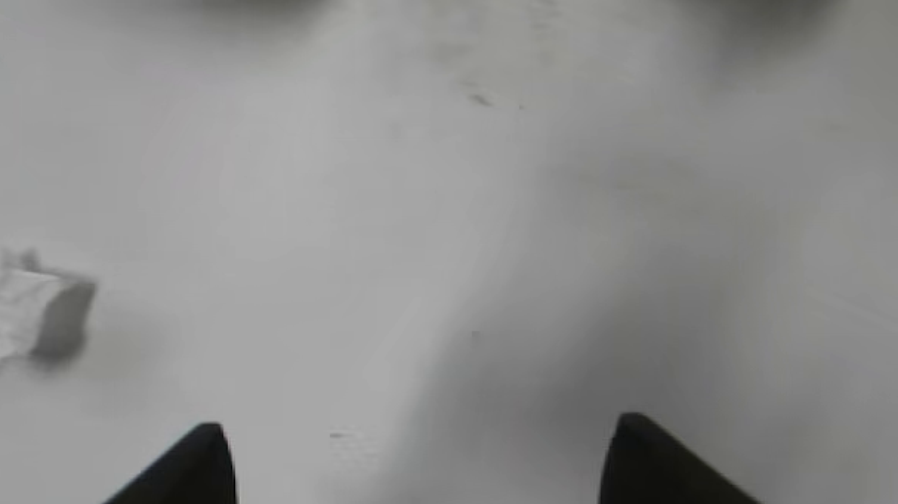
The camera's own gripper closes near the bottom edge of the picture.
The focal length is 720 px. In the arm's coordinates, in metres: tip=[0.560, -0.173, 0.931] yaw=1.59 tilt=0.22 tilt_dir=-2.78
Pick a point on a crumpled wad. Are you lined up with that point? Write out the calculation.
Crumpled wad: at (18, 314)
Going straight down, the gripper lands at: (442, 313)
Offset right in the image ≈ -0.145 m
Offset up in the image ≈ 0.000 m
Image right, in the arm's axes = (cos(yaw), sin(yaw)) = (cos(1.59), sin(1.59)) = (-0.019, 1.000)
Image up, in the arm's axes = (-sin(yaw), cos(yaw)) = (-1.000, -0.019)
Move = offset right · image right + offset up · image up = -0.145 · (-0.019, 1.000) + 0.000 · (-1.000, -0.019) = (0.003, -0.145) m
Goal = tip + move = (0.560, -0.173) + (0.003, -0.145) = (0.563, -0.318) m
Distance to move = √(0.003² + (-0.145)²) = 0.145 m
Lined up (within 0.02 m)? 0.145 ≥ 0.02, so no
